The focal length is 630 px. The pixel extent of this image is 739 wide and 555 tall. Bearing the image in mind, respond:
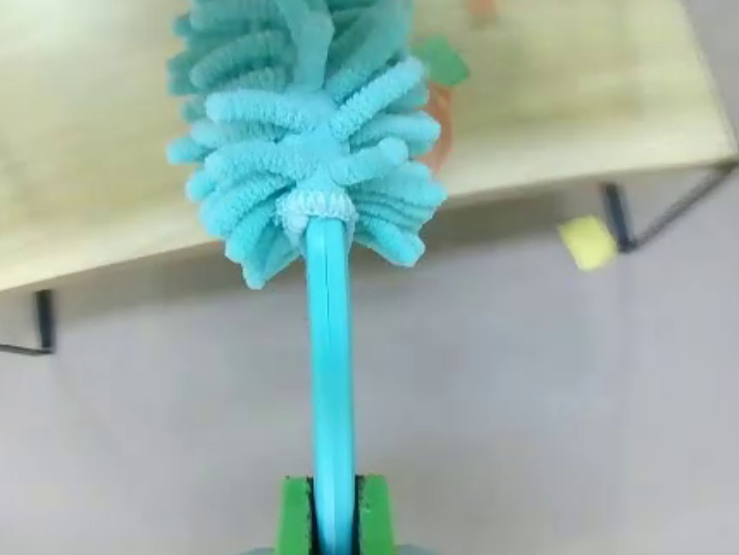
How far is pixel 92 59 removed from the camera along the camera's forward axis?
26.4 cm

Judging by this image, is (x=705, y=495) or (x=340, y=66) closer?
(x=340, y=66)

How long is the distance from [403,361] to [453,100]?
18.6cm

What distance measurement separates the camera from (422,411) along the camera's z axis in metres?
0.366

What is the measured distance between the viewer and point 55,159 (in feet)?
0.842

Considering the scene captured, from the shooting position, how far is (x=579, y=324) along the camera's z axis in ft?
1.178

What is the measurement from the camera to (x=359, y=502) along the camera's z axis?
0.422ft

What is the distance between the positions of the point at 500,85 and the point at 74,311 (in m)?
0.338

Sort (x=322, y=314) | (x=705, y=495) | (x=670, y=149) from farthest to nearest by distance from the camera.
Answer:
(x=705, y=495) > (x=670, y=149) > (x=322, y=314)

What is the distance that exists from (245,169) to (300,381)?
10.08 inches

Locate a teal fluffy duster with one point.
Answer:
(304, 111)

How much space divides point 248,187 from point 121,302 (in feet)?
1.012

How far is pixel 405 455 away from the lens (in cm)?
36.2

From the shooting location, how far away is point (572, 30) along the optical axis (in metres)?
0.224

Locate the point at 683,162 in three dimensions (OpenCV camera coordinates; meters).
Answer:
(0.116, -0.043, 0.210)

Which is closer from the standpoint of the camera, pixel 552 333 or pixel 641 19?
pixel 641 19

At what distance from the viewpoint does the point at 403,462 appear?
362mm

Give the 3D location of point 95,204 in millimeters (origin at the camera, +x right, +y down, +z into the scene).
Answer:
(-115, -33, 248)
